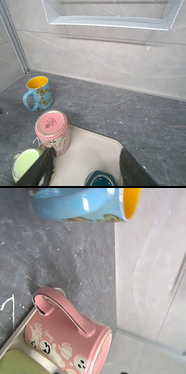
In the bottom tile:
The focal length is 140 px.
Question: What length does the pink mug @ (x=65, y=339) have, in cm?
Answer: About 13.4 cm.

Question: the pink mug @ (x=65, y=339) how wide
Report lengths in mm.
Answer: About 82 mm.

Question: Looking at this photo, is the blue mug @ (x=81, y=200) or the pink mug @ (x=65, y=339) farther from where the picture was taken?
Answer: The pink mug.

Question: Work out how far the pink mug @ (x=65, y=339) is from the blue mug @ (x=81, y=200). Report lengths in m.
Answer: About 0.148 m.

